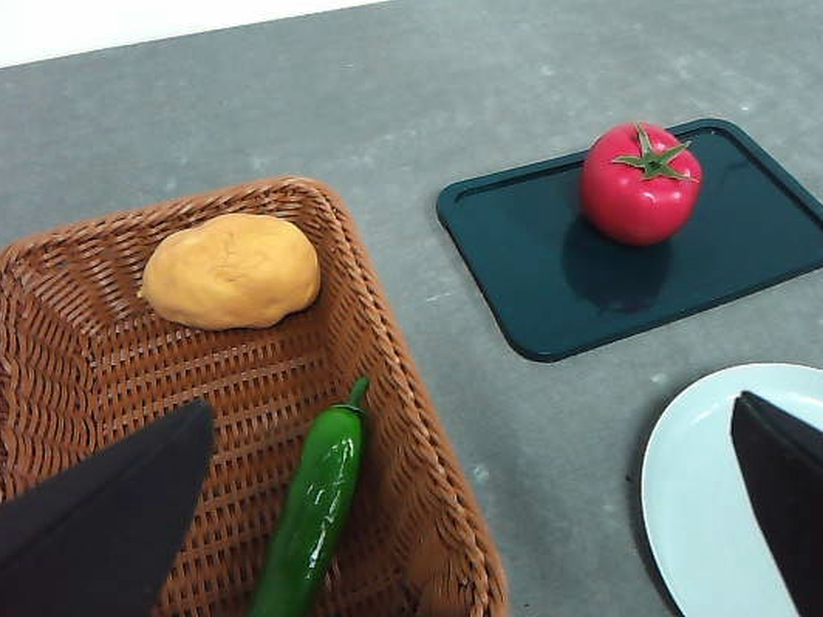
What lateral correction lines the TCP up with the orange rounded fruit @ (231,269)?
A. right 13.4 cm
B. left 13.4 cm
-> B
Which way should the end effector shift to line up with the green pepper @ (319,501), left or right?
A. right
B. left
-> B
How far ahead of your fingertips is the orange rounded fruit @ (231,269), counting only the way the gripper faces?
A. 25.0 cm
B. 11.5 cm
-> A
The green pepper @ (319,501): how far in front of the fingers, along the direction the hand points?
A. 29.5 cm
B. 16.1 cm
-> B
